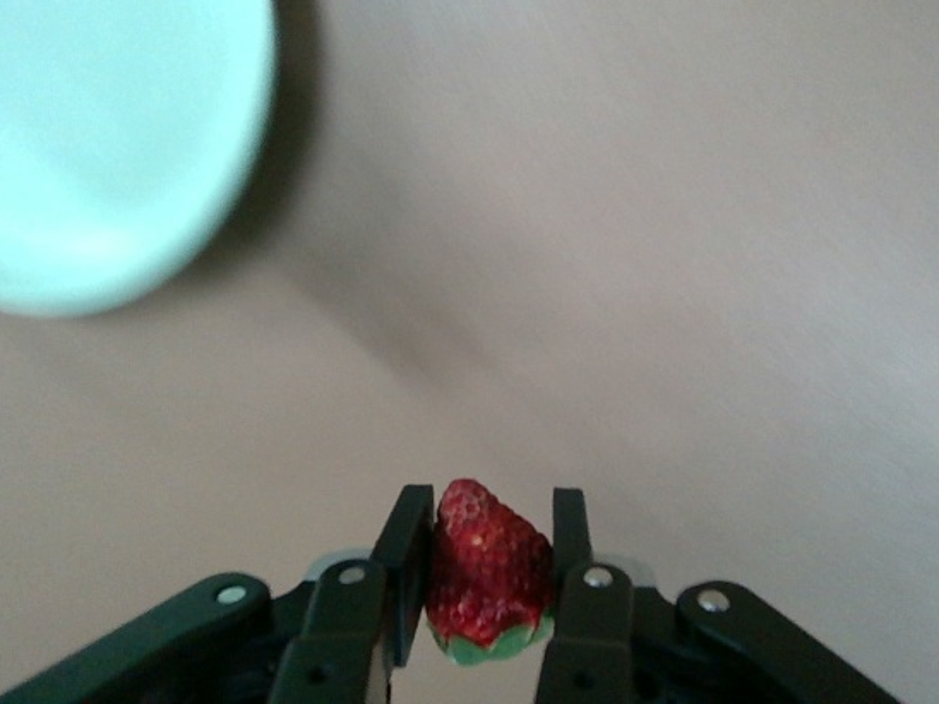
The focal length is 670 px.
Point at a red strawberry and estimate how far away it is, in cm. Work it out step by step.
Location: (485, 571)
Endpoints: (485, 660), (497, 500)
Size in pixels = sqrt((497 - 485)^2 + (660 - 500)^2) = 160 px
True size ≈ 3.3 cm
Distance = focal length * true size / size in pixels = 670 * 3.3 / 160 = 13.8 cm
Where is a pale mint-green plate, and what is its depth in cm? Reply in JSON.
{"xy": [98, 88], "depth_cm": 23.8}
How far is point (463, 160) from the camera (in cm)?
23.4
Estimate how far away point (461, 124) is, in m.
0.232
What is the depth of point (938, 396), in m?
0.230
